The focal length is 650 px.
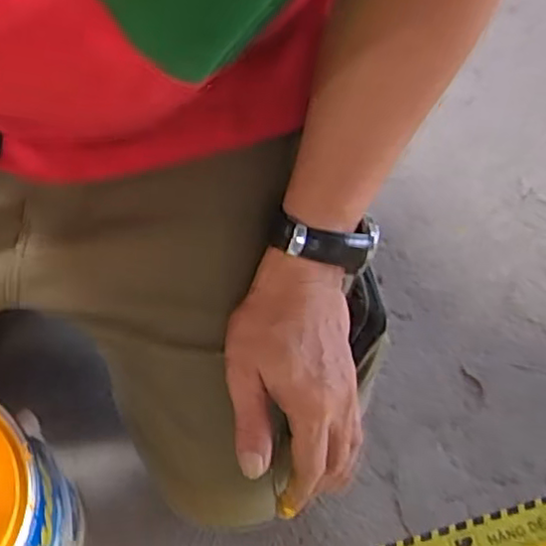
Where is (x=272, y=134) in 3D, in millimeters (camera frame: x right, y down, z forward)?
(-2, -86, 424)

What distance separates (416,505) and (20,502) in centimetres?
36.2

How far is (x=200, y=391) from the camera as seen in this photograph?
0.44m

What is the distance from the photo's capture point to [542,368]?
679mm

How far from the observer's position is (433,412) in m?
0.65

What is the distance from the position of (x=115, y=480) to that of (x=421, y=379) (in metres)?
0.31

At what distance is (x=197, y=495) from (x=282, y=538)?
13.4cm

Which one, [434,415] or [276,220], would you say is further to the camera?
[434,415]

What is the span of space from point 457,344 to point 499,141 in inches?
10.85

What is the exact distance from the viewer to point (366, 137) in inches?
14.39

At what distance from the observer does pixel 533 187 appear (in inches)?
29.76

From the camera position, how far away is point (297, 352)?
40.0 cm

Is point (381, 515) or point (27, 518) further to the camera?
point (381, 515)

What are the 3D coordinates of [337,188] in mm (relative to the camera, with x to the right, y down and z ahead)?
(34, -47, 381)

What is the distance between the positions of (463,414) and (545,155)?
0.32 metres

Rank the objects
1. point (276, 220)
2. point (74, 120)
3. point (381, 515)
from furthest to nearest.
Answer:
point (381, 515), point (276, 220), point (74, 120)

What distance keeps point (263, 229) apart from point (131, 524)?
31.2 cm

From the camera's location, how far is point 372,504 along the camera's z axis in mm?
594

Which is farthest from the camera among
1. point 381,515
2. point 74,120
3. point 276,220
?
point 381,515

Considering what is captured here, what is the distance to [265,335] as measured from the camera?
396 millimetres

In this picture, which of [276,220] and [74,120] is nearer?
[74,120]

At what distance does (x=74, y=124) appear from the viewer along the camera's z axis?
36.7 cm

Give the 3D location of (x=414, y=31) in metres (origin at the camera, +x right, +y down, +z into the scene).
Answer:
(0.066, -0.117, 0.342)
